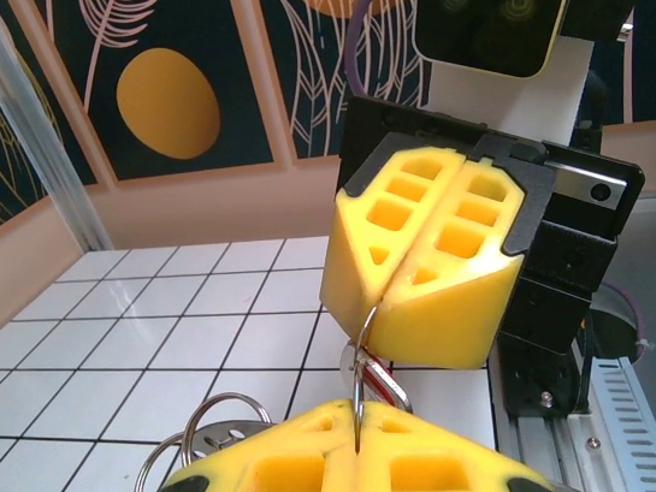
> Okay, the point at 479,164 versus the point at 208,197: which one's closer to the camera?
the point at 479,164
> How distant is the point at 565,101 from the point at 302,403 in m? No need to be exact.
0.40 m
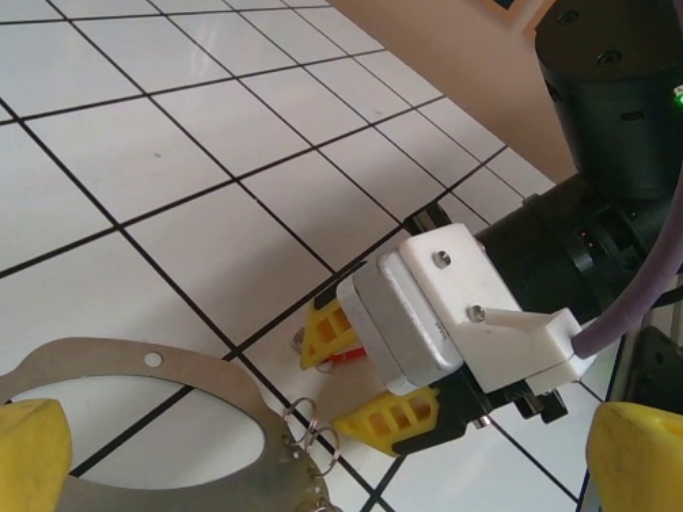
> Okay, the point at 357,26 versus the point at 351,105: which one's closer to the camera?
the point at 351,105
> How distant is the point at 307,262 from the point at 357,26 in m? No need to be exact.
0.47 m
